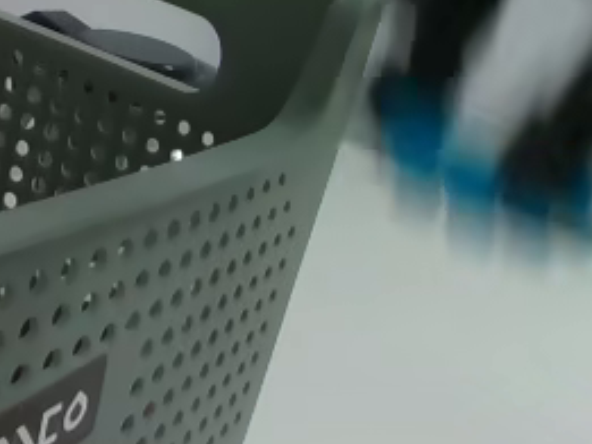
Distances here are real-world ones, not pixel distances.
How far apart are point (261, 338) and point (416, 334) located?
0.269 m

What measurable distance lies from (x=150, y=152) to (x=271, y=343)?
0.092 metres

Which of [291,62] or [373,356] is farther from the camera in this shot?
[373,356]

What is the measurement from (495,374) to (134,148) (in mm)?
244

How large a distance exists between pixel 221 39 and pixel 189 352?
139 millimetres

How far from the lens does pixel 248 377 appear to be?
40.6 centimetres

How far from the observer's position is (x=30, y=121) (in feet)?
1.631

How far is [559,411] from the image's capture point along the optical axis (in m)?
0.623

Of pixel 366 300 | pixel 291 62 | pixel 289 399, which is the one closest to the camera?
pixel 291 62

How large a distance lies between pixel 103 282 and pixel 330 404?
11.52 inches

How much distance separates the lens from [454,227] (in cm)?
83.5

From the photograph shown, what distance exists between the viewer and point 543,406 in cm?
62.3

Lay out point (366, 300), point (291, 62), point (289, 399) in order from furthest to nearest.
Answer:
point (366, 300)
point (289, 399)
point (291, 62)

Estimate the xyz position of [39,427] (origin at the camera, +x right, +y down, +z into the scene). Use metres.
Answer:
(-0.053, 0.043, 0.287)

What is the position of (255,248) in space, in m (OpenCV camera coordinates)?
(-0.011, 0.007, 0.366)

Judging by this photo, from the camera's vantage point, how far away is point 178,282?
323 millimetres

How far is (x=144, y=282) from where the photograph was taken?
12.11 inches

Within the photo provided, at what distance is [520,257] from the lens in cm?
81.2

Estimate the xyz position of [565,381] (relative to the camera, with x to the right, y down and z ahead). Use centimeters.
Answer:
(12.8, 7.6, 65.8)

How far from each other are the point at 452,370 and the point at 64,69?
24.6 cm

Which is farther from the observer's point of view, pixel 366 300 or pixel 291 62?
pixel 366 300

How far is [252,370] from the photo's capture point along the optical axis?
1.341ft
